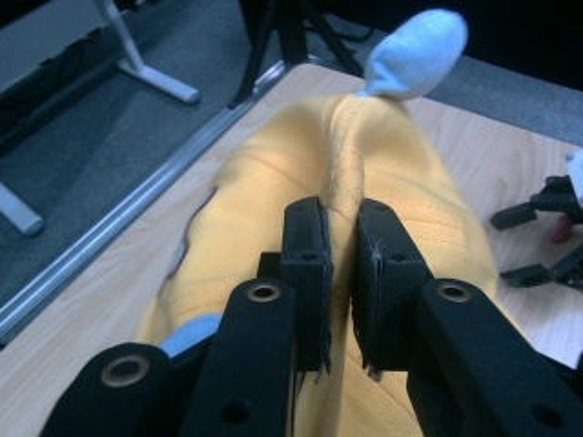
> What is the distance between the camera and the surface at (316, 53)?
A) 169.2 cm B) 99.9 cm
A
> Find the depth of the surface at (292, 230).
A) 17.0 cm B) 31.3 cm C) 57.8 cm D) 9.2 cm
D
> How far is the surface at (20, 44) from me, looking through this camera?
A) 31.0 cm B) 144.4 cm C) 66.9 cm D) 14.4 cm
B
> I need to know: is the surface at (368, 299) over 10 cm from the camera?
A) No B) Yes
A
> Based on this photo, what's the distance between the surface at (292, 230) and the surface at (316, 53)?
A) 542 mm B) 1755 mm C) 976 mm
B
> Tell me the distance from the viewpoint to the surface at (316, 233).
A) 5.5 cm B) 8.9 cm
B
